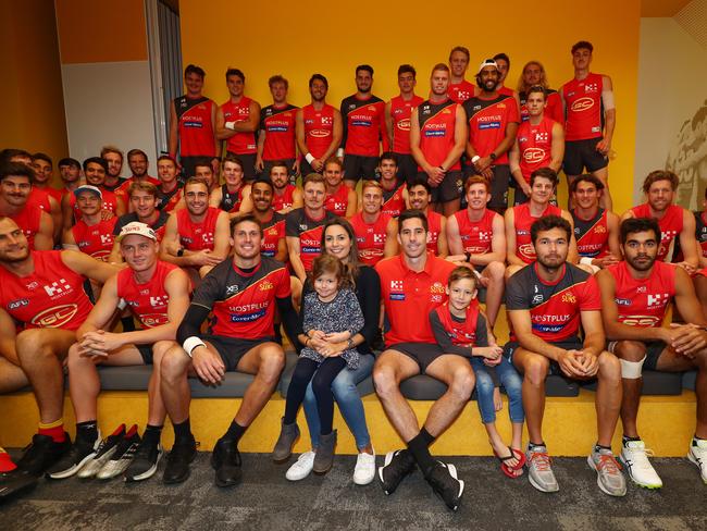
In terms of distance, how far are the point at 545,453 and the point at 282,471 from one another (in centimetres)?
137

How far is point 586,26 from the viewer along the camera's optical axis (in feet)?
19.0

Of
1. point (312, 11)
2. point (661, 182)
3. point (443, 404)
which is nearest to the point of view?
point (443, 404)

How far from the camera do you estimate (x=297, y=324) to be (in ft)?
9.34

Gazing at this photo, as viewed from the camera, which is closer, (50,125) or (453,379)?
(453,379)

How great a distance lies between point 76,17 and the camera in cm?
632

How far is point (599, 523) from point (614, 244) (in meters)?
2.36

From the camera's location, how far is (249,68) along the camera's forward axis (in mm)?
6129

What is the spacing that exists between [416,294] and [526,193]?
7.85 feet

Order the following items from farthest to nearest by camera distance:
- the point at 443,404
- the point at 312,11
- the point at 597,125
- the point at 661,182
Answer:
the point at 312,11
the point at 597,125
the point at 661,182
the point at 443,404

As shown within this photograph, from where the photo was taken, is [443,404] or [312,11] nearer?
[443,404]

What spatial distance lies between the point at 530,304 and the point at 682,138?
17.1ft

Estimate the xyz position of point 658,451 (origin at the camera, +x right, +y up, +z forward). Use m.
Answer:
(1.68, -1.02, 2.65)

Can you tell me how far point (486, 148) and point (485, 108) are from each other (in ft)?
1.31

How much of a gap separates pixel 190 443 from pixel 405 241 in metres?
1.63

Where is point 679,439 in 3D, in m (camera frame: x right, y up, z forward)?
(1.79, -0.95, 2.64)

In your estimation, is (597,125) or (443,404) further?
(597,125)

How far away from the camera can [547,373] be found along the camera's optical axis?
2580 mm

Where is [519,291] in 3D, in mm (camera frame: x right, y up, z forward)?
(929, -143, 2701)

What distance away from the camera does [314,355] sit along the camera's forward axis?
8.48ft

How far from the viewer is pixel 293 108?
5.64m

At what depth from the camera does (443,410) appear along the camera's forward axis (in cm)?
244

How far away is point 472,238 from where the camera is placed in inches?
153
